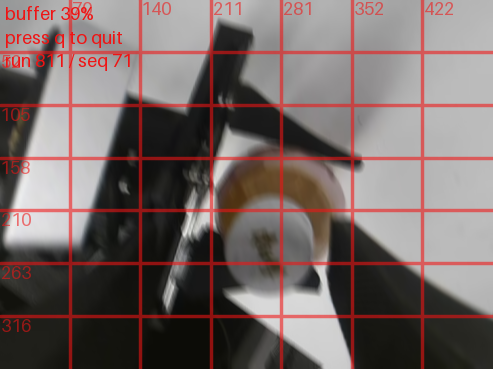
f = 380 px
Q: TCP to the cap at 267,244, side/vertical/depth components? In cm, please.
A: Estimate: 0.8 cm right, 0.0 cm up and 0.2 cm forward.
